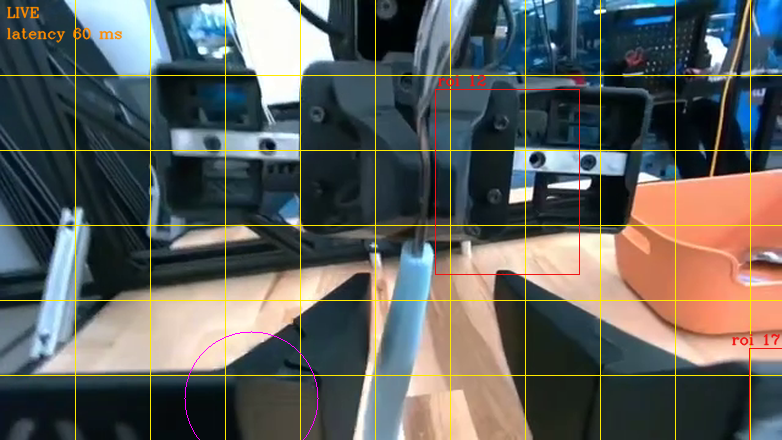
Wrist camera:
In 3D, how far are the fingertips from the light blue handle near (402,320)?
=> 0.018m
